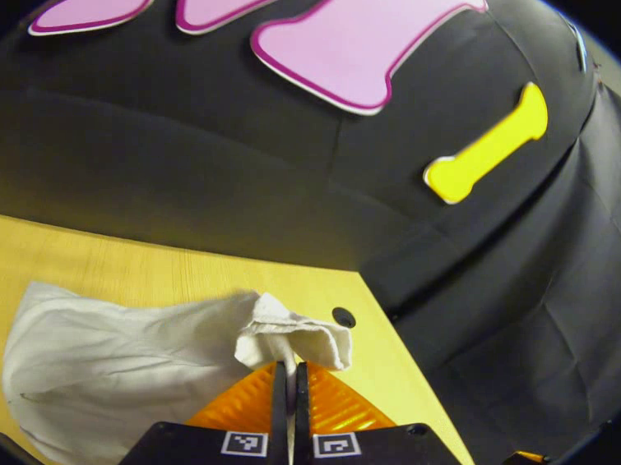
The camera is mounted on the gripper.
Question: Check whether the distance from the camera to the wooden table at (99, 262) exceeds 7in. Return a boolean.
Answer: True

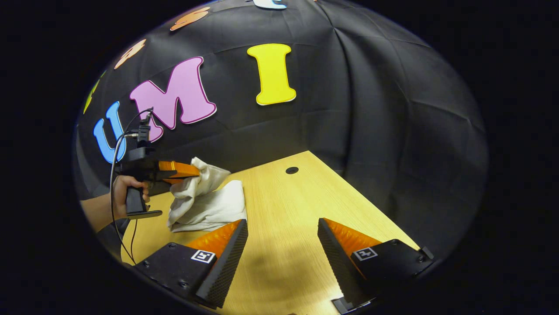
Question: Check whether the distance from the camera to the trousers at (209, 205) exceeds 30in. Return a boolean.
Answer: False

